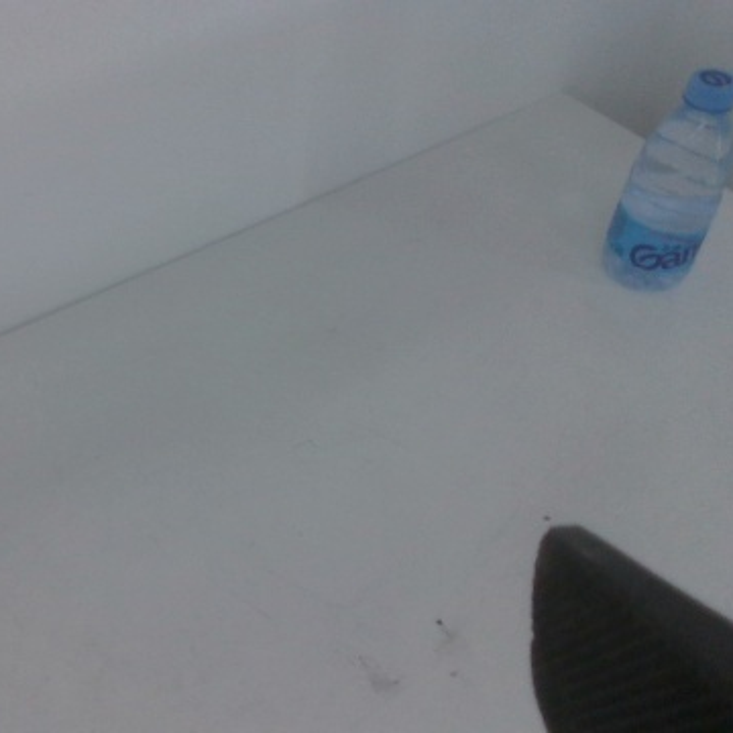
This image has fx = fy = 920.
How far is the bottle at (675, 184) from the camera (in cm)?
63.7
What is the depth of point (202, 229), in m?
0.74
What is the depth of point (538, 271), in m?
0.72
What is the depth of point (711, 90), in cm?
59.3
